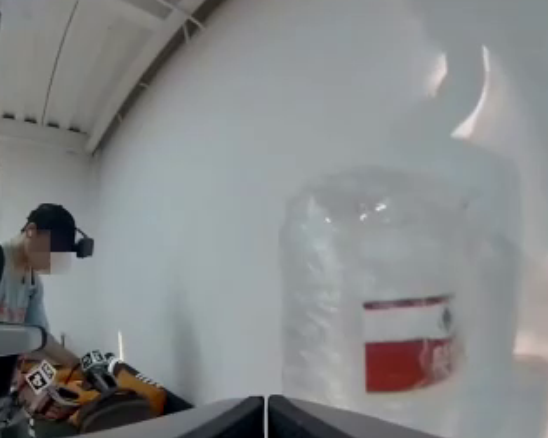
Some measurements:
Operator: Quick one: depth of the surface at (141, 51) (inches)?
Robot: 53.0
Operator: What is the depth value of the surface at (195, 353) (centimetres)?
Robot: 94.1
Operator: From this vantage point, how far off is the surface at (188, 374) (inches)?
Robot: 37.5
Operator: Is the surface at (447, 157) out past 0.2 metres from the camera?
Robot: Yes.
